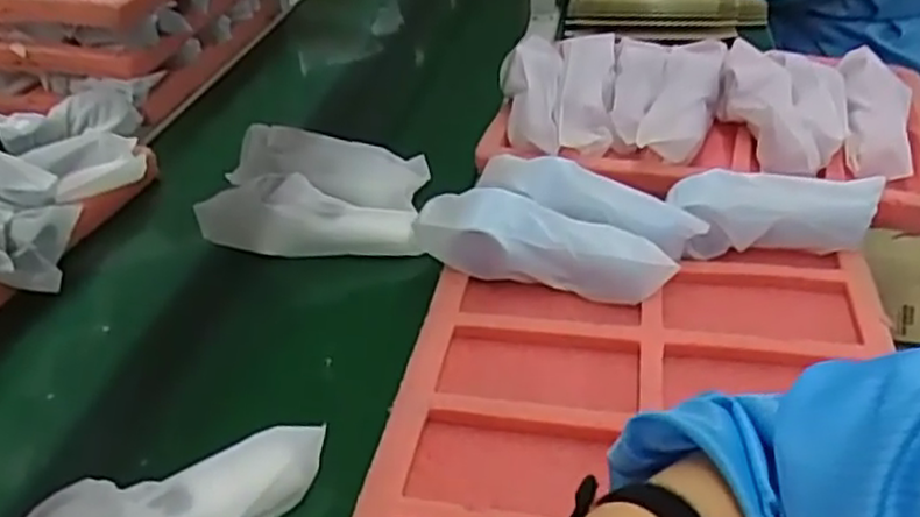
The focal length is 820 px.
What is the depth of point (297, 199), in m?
0.757
